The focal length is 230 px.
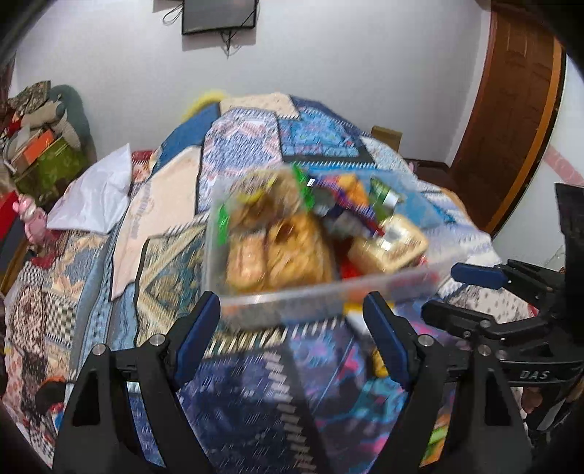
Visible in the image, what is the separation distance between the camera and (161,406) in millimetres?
41

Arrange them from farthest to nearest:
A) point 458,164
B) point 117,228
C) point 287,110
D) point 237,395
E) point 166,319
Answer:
point 458,164 > point 287,110 > point 117,228 > point 166,319 > point 237,395

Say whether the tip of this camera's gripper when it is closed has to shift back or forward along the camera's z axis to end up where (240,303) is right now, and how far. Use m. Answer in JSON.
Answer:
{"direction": "forward", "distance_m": 0.020}

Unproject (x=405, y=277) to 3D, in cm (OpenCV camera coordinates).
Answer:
(9.7, 3.6, 17.4)

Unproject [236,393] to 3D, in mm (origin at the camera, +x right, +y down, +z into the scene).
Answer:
(-48, 136, 154)

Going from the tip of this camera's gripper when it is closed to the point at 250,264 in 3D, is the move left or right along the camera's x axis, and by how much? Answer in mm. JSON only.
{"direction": "left", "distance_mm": 37}

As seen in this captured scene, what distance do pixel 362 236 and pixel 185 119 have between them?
1.366m

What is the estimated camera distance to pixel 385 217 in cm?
25.6

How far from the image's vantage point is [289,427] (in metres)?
0.133

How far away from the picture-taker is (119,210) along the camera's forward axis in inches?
22.26

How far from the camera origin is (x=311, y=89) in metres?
1.175

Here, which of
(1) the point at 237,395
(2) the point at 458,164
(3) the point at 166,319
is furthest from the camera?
(2) the point at 458,164

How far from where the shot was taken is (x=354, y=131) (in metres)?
0.577

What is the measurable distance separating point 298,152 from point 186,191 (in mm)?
254

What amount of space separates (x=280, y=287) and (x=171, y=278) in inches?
5.65

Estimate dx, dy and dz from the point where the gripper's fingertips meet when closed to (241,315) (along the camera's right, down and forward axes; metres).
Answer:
(-0.042, 0.032, 0.045)

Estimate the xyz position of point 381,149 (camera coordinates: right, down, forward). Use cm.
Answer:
(24.3, -23.4, 54.8)

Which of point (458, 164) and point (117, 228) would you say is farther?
point (458, 164)

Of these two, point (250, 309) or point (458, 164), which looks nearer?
point (250, 309)

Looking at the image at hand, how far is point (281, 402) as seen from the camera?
150 mm

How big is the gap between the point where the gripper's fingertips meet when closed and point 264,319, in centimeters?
7.5

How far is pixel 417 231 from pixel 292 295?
15.3 cm

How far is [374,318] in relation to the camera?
0.095 metres

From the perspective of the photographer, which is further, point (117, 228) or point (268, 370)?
point (117, 228)

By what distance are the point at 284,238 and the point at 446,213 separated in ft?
1.079

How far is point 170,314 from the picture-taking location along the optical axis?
206 mm

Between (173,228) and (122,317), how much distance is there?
146mm
